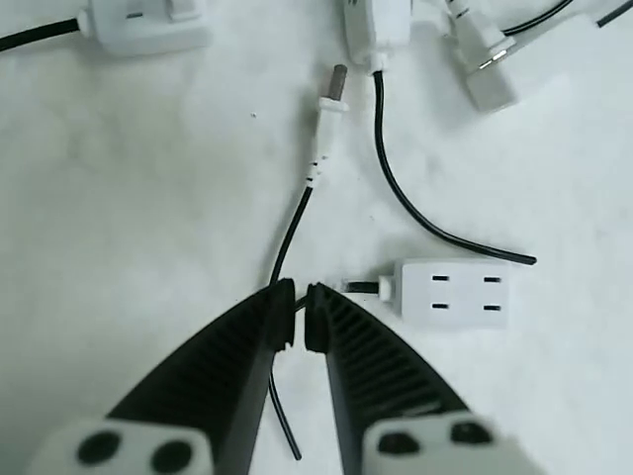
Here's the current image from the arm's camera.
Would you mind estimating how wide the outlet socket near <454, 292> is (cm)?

3.1 centimetres.

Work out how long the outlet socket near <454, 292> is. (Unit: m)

0.054 metres.

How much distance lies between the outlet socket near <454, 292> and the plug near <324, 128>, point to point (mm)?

89 millimetres.

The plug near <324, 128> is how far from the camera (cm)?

19.2 centimetres.

